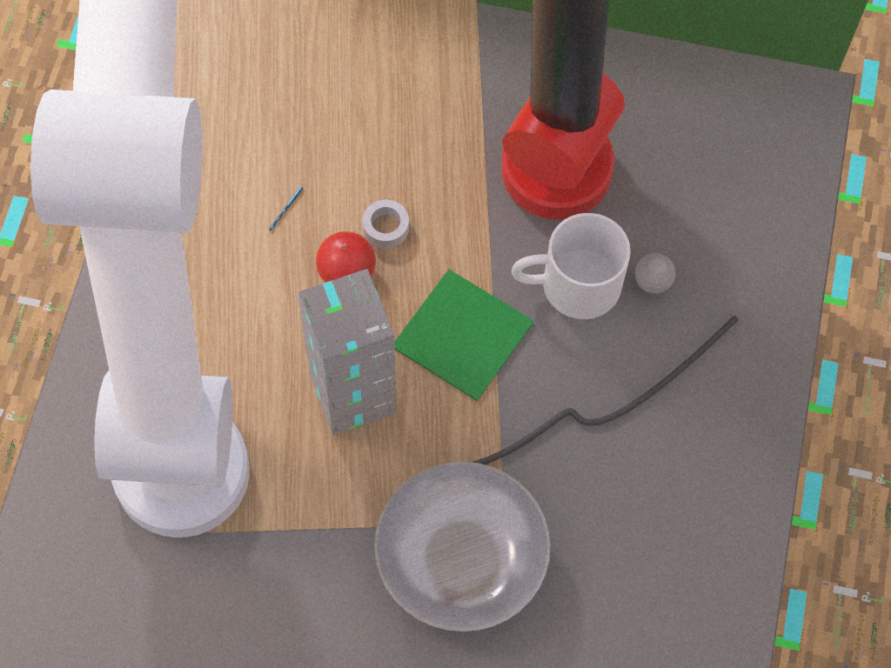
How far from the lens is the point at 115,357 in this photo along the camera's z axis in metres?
1.518

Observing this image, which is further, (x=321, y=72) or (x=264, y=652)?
(x=321, y=72)

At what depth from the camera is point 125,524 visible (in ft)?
5.774

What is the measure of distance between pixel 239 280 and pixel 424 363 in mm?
220

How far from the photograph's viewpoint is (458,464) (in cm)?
174.7

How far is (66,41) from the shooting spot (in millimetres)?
2990

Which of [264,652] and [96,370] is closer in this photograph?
[264,652]

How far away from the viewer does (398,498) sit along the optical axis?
173.9 cm

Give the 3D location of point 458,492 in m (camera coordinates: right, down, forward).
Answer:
(0.014, 0.160, 1.763)

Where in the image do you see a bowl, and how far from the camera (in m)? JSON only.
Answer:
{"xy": [462, 546], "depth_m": 1.752}

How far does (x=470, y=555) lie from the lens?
1.748 meters

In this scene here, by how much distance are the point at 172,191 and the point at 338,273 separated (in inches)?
20.18

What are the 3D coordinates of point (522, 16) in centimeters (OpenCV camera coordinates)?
(8.9, -36.6, 200.9)

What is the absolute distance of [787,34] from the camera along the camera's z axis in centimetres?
218.5

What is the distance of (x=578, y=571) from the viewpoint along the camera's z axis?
5.735 feet

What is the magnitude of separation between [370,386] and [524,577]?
24.2cm

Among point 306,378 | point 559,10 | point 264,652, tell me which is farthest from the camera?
point 306,378

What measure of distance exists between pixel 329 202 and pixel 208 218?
13.2 cm
